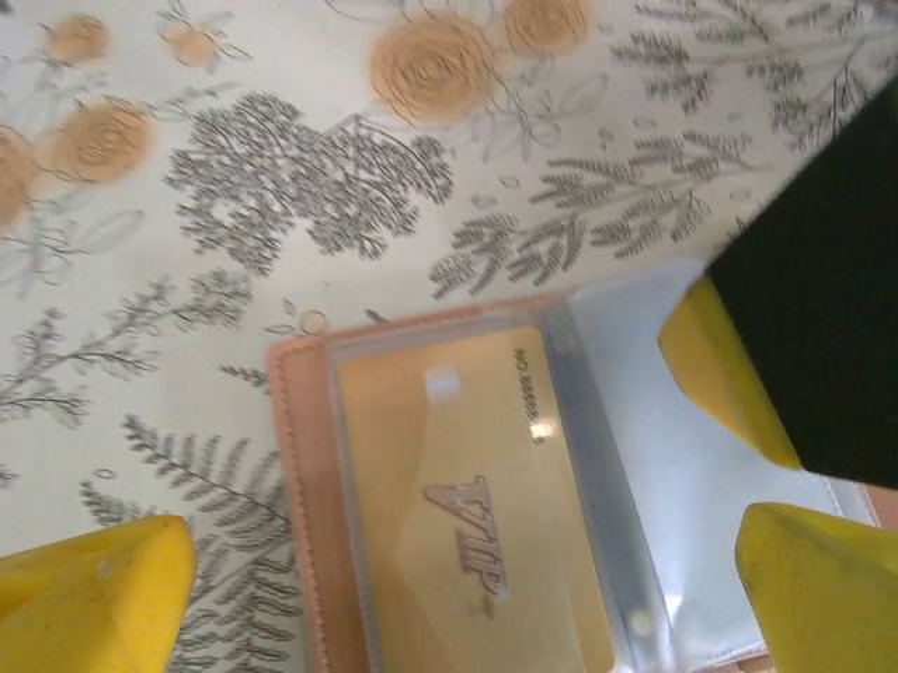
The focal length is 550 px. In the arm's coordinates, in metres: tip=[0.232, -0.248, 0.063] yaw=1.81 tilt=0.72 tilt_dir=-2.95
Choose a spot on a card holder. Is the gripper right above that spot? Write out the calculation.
Card holder: pixel (299, 491)
Going straight down, the gripper lands at: (456, 520)
Error right in the image ≈ -0.041 m
Error up in the image ≈ 0.008 m
Image right, in the arm's axes = (cos(yaw), sin(yaw)) = (cos(1.81), sin(1.81)) = (-0.237, 0.972)
Image up, in the arm's axes = (-sin(yaw), cos(yaw)) = (-0.972, -0.237)
Move = error right · image right + error up · image up = -0.041 · (-0.237, 0.972) + 0.008 · (-0.972, -0.237) = (0.002, -0.042) m
New position = tip + move = (0.232, -0.248) + (0.002, -0.042) = (0.234, -0.290) m
Length of the move = √(0.002² + (-0.042)²) = 0.042 m
Lined up (within 0.02 m)? 0.042 ≥ 0.02, so no
